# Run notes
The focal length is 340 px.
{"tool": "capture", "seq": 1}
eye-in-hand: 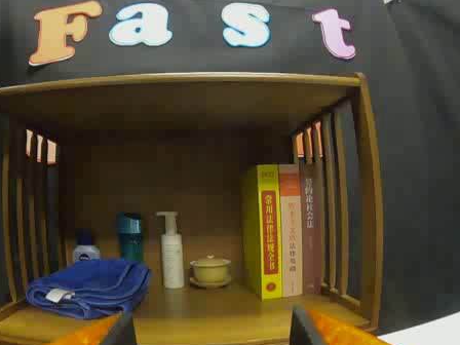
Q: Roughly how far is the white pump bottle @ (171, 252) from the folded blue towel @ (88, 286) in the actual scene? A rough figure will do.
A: I get 0.25 m.
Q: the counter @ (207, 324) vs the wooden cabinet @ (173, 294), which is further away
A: I think the wooden cabinet.
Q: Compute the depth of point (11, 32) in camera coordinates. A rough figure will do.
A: Somewhere near 1.26 m.
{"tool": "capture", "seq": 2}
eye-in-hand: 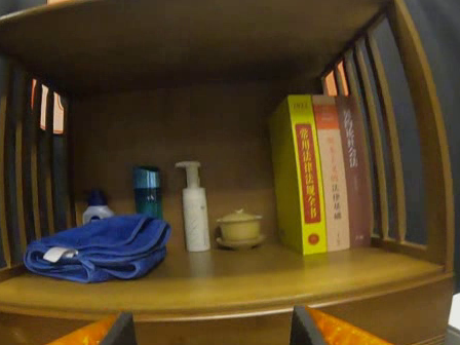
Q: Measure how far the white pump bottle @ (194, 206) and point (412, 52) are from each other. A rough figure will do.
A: Just about 0.52 m.
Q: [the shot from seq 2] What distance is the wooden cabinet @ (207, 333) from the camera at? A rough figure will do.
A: 0.29 m from the camera.
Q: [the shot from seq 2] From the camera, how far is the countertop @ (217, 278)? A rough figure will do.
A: It's about 0.43 m away.
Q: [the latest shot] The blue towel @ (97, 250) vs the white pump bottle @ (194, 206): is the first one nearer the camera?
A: yes
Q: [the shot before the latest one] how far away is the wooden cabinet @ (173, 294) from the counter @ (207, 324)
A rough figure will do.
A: Around 0.20 m, point to point.
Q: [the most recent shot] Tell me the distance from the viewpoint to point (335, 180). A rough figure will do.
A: I'd say 0.56 m.
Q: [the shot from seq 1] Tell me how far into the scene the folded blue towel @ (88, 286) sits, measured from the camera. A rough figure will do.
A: I'd estimate 0.54 m.
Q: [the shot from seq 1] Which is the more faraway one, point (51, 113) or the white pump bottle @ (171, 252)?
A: Looks like the white pump bottle @ (171, 252).
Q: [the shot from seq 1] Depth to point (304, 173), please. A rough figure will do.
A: 0.68 m, roughly.
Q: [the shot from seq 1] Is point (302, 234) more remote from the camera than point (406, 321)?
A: no
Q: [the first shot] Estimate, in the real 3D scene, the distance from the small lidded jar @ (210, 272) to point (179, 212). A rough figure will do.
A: Looks like 0.20 m.
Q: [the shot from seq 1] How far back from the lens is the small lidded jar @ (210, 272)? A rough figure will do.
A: That's 0.73 m.
